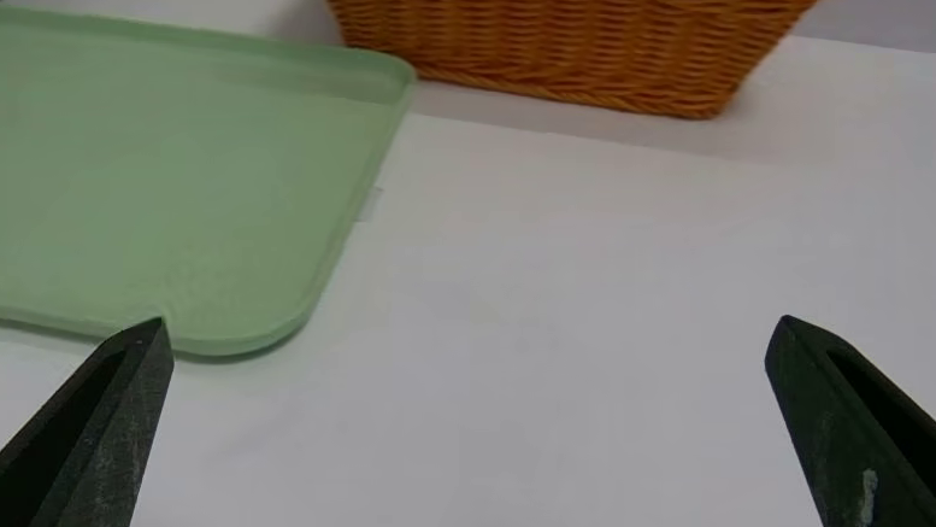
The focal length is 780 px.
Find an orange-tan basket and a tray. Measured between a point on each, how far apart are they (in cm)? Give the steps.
Orange-tan basket: pixel (625, 23), depth ≈ 40.0 cm
Tray: pixel (80, 174), depth ≈ 36.7 cm
Difference in the image plane ≈ 28.0 cm
Depth difference = 40.0 - 36.7 = 3.3 cm
Straight-line distance = √(difference in the image plane² + depth difference²) = √(28.0² + 3.3²) = 28.2 cm
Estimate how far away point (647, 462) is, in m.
0.258
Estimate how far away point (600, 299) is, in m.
0.319
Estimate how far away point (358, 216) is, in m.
0.356
